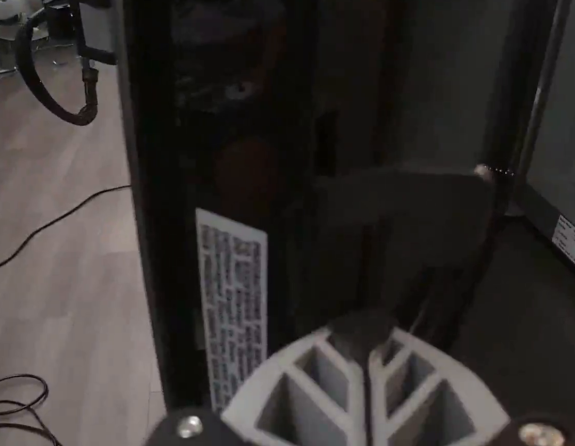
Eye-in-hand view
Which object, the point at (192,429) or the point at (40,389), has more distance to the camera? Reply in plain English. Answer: The point at (40,389), it's more distant.
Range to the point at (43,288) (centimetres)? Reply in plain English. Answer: The point at (43,288) sits about 172.6 cm away.
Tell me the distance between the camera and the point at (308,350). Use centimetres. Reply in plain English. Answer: Maybe 10.2 cm.
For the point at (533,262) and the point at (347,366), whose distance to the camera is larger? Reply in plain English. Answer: The point at (533,262) sits farther back.
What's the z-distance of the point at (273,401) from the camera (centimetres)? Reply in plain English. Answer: Roughly 9.1 cm from the viewpoint.
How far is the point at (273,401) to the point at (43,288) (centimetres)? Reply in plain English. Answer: I'd say 183.7 cm.
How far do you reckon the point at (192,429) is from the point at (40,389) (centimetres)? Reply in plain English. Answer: Straight line: 149.6 cm.
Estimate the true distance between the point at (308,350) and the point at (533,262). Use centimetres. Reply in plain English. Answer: Roughly 38.0 cm.
